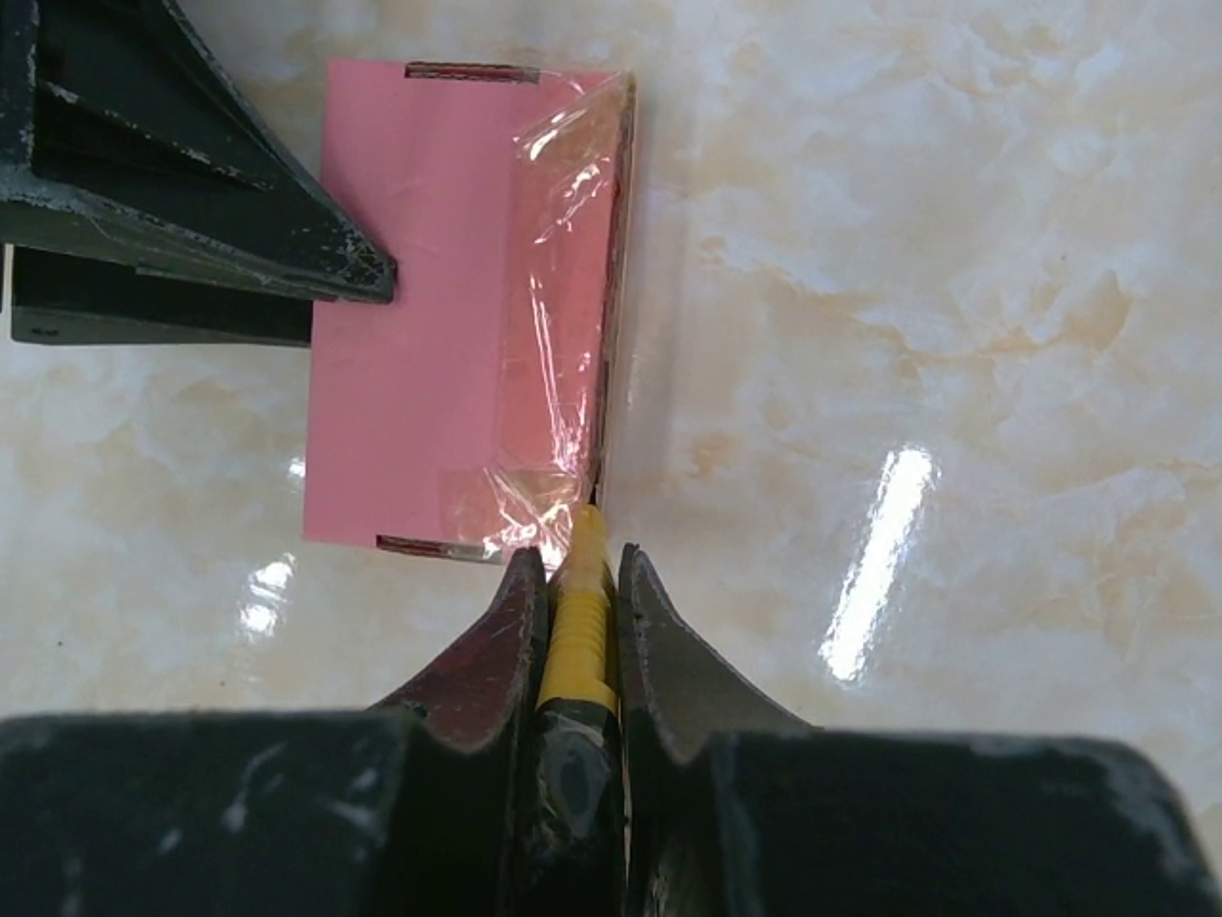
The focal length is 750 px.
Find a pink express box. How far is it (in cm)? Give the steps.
Pixel: (461, 392)
Opposite edges: (453, 556), (482, 66)
Span in pixels = √((482 - 453)² + (556 - 66)²) = 491 px
Real span ≈ 12.7 cm
Depth = focal length × real span / span in pixels = 750 × 12.7 / 491 = 19.4 cm
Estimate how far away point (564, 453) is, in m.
0.196
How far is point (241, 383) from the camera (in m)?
0.230
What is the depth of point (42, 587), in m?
0.244
